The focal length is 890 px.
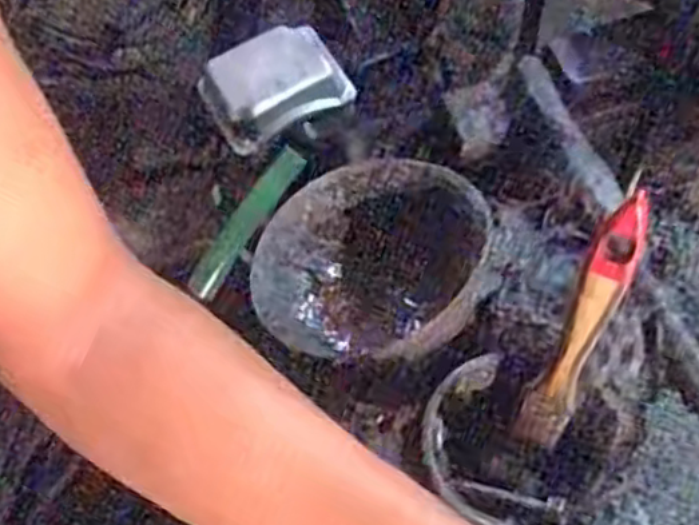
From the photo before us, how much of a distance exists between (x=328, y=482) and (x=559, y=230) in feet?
0.616

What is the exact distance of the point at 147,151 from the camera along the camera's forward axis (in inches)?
23.06

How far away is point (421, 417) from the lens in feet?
1.485

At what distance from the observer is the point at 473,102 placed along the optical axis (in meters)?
0.509

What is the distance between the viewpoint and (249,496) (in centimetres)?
37.0

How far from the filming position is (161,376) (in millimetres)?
364

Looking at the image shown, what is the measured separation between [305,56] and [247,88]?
0.136 ft

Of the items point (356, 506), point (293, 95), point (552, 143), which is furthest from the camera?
point (293, 95)

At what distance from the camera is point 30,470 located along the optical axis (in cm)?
39.3

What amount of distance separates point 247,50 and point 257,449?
0.988 feet

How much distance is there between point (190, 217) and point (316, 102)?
0.112 meters

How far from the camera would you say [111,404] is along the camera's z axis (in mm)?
369

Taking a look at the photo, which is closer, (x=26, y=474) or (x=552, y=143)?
(x=26, y=474)

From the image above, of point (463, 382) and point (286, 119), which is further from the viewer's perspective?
point (286, 119)

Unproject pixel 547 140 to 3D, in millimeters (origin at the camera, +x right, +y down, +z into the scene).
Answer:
(105, -65, 484)

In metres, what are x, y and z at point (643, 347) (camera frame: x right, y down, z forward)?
(0.134, 0.039, 0.417)

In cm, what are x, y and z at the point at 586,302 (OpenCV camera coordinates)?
(10.2, 1.7, 39.5)

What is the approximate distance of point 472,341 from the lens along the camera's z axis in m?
0.453

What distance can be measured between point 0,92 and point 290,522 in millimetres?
204

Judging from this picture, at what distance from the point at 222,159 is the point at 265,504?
270 millimetres

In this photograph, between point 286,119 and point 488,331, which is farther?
point 286,119

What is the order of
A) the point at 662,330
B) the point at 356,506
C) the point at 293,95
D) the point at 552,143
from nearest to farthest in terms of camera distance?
the point at 356,506 < the point at 662,330 < the point at 552,143 < the point at 293,95

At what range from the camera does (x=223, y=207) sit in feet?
1.909
